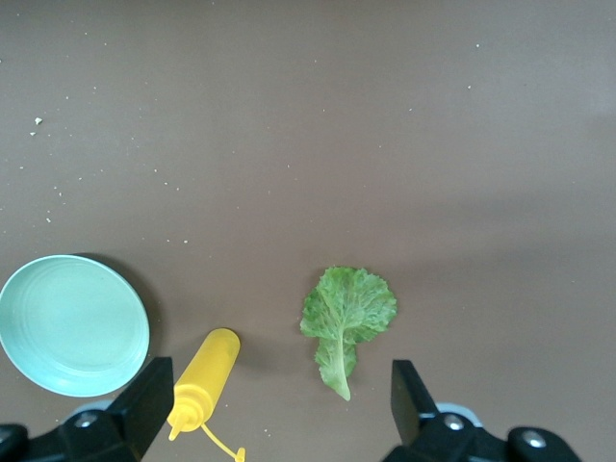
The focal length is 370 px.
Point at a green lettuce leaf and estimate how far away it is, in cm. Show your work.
Location: (345, 313)
Opposite edges: (319, 364), (369, 272)
Span in the image = sqrt((369 - 319)**2 + (364 - 272)**2) = 105 px
Real span ~ 13.9 cm
Distance from the camera = focal length * real span / span in the image = 370 * 13.9 / 105 = 49.0 cm
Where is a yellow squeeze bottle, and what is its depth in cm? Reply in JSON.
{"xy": [204, 380], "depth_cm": 37.9}
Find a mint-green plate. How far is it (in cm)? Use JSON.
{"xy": [72, 325], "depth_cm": 49.9}
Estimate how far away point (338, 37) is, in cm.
42.5
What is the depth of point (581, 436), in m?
0.517
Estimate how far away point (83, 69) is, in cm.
43.9
